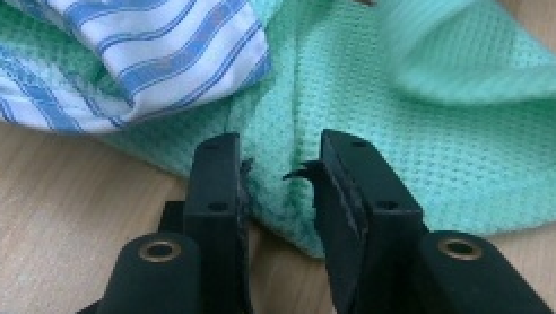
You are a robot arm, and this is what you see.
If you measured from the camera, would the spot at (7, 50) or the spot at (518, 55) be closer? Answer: spot at (7, 50)
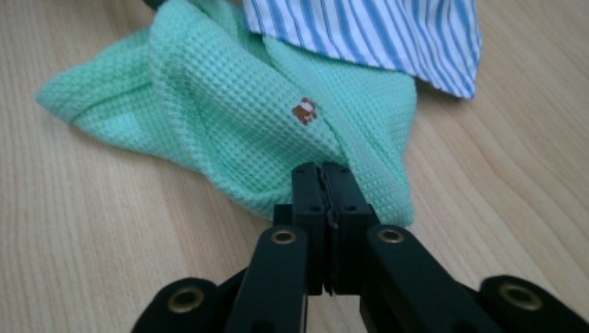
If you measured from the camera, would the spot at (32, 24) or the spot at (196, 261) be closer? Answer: spot at (196, 261)
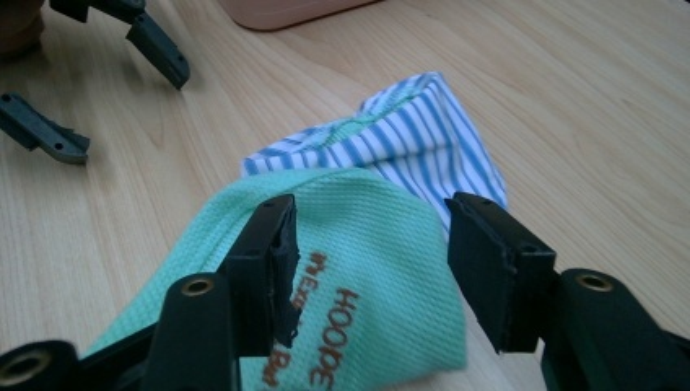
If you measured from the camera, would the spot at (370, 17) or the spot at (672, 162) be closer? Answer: spot at (672, 162)
